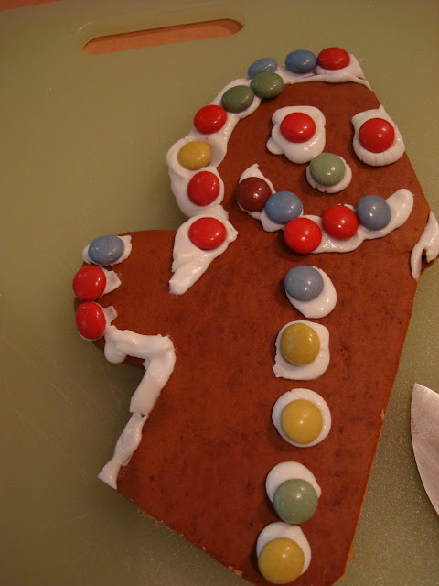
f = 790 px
Give the 3D distance separating the green candy near (295, 501) and the blue candy near (304, 283). I need it in millimetres.
78
Measure the straight-line distance from the cutting board handle hole near (163, 37) to the red candy near (207, 233). I need it in millimetres.
155
Tell me the distance from the viewpoint to the cutting board handle hole. I need it in millimetres.
413
How far is the yellow candy near (281, 560) from where the picture was taken? I need it in millimetres.
264
